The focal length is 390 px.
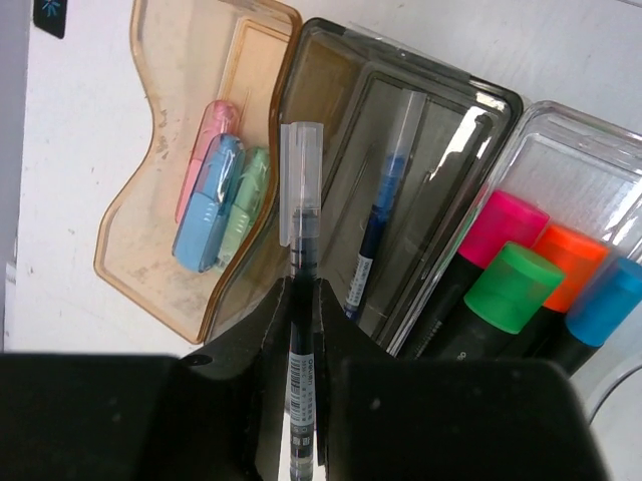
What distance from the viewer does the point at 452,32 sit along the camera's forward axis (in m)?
0.18

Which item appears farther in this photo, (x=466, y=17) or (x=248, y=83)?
(x=248, y=83)

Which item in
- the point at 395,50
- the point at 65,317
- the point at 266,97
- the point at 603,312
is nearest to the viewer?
the point at 395,50

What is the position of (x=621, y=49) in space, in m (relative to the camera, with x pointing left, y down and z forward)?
(-0.119, -0.078, 0.154)

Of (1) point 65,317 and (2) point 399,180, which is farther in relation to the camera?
(1) point 65,317

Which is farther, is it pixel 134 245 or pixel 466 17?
pixel 134 245

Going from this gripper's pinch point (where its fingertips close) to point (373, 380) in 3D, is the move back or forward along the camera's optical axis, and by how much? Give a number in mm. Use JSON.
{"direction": "back", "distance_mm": 114}

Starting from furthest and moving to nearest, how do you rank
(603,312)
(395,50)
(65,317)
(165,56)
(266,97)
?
1. (65,317)
2. (266,97)
3. (165,56)
4. (603,312)
5. (395,50)

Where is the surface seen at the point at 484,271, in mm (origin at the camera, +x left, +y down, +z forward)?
(-74, 11, 177)

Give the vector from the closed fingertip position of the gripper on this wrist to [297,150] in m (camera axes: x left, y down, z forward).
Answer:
(0.003, -0.053, 0.002)

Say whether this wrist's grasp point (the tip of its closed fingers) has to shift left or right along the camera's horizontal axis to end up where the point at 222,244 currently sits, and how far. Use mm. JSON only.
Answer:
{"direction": "left", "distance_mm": 54}

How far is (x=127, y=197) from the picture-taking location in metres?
0.21

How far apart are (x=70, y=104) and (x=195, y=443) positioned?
32.0 centimetres

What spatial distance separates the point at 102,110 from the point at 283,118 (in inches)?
7.54

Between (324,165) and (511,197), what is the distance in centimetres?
9.4

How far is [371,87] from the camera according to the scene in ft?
0.64

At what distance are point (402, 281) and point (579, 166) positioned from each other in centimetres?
9.6

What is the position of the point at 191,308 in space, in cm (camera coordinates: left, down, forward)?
(7.3, 3.4, 21.9)

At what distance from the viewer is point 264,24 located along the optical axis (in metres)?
0.21

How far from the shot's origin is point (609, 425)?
31 millimetres

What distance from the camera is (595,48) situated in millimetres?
157

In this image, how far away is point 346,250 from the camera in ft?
0.73

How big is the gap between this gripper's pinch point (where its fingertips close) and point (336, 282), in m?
0.08

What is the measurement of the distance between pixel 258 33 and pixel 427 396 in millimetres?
227

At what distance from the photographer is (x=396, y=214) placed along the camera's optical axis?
0.20 m

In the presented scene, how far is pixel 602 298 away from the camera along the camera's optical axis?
0.502 feet

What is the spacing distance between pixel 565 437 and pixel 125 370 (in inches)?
1.43
